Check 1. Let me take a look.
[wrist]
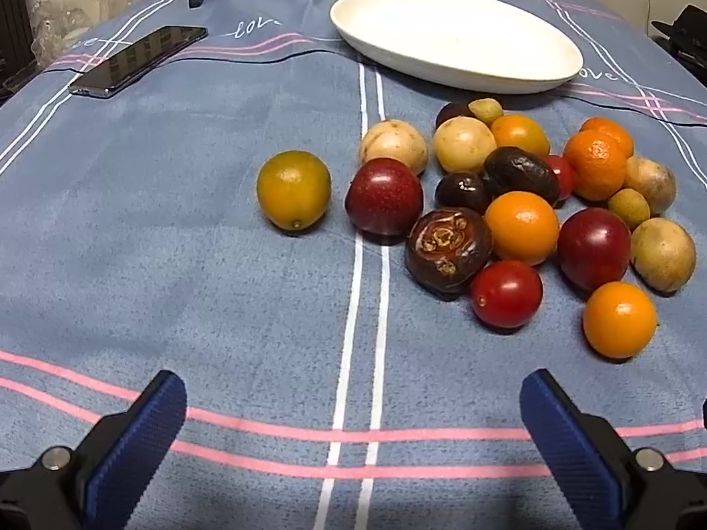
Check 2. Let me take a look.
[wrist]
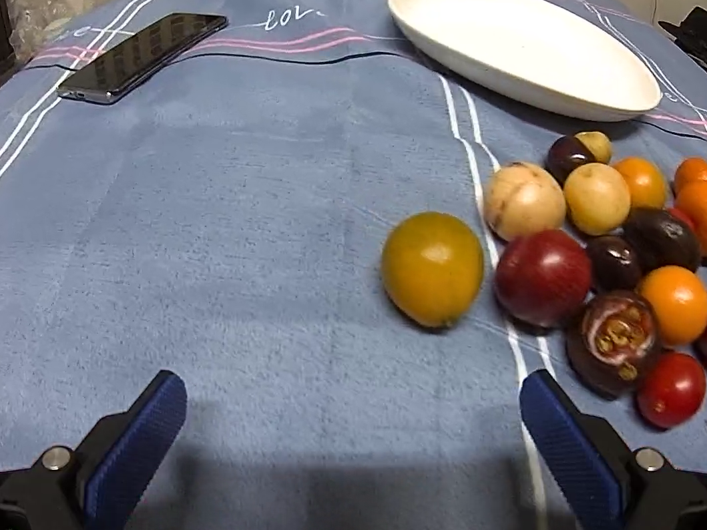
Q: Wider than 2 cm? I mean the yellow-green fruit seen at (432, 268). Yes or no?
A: Yes.
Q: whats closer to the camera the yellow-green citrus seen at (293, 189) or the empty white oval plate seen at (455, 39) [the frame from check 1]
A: yellow-green citrus
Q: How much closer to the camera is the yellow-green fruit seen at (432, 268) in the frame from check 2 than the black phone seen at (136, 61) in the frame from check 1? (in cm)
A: 20.9
